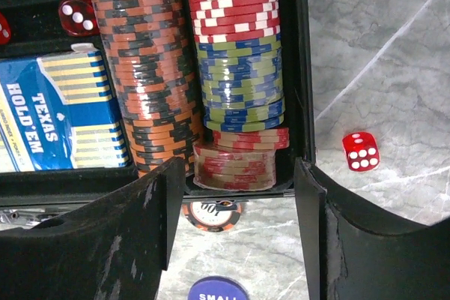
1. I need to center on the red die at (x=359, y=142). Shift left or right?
right
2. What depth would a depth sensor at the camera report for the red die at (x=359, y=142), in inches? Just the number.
7.2
